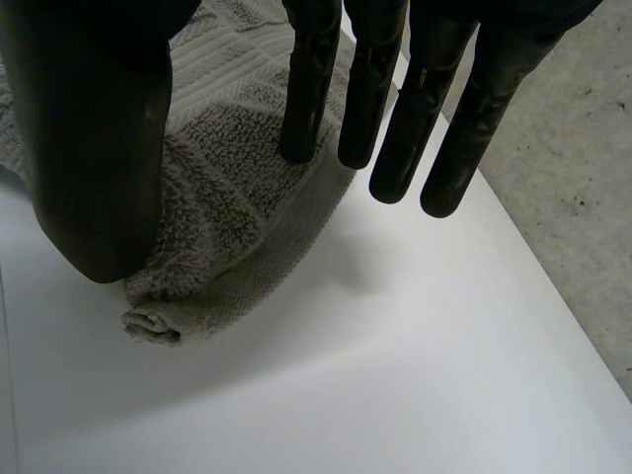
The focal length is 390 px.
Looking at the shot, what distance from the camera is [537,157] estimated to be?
0.502 meters

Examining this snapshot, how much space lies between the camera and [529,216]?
0.506 meters

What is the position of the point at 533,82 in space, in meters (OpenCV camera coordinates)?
(0.290, -0.199, 0.506)

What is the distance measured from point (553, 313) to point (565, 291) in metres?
0.102

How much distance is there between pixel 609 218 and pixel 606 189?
3.5 centimetres

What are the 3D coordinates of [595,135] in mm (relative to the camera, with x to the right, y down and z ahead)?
(339, -117, 461)

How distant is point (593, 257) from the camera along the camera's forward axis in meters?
0.458

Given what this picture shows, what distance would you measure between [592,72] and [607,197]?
15.3 centimetres

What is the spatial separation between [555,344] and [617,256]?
0.185m

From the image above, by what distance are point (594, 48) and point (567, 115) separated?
0.079 m

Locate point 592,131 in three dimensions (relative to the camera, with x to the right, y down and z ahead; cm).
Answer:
(33.7, -12.2, 46.3)

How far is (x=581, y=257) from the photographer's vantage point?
1.533 feet

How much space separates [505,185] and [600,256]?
0.141 meters

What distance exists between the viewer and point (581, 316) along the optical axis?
1.524 ft

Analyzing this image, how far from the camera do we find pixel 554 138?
1.605ft

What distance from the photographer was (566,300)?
475mm

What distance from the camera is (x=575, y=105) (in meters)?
0.475

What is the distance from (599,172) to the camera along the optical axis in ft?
1.500
